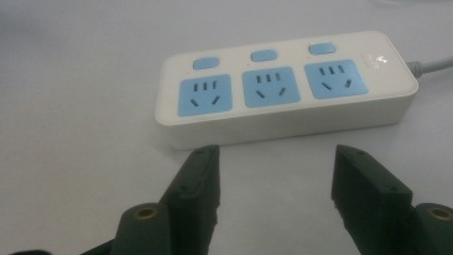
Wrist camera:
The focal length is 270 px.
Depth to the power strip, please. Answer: ~171 mm
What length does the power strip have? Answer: ~165 mm
